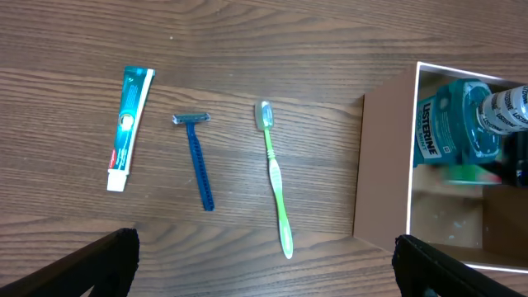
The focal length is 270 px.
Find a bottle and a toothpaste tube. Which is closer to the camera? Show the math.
Bottle: pixel (466, 115), depth ≈ 22.8 cm
Toothpaste tube: pixel (138, 75), depth ≈ 30.9 cm
Compare the depths: 22.8 < 30.9
Closer: bottle
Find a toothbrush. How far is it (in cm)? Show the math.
Position in the image: (262, 106)
Edge pixels: (261, 100), (286, 258)
Span in pixels = sqrt((286 - 261)^2 + (258 - 100)^2) = 160 px
Actual span ≈ 18.6 cm
Distance from the camera = focal length * actual span / span in pixels = 270 * 18.6 / 160 = 31.4 cm
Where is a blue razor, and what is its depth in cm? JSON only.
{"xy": [190, 120], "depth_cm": 30.4}
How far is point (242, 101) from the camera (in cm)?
33.1
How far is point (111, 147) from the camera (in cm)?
30.3
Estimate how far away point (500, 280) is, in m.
0.356
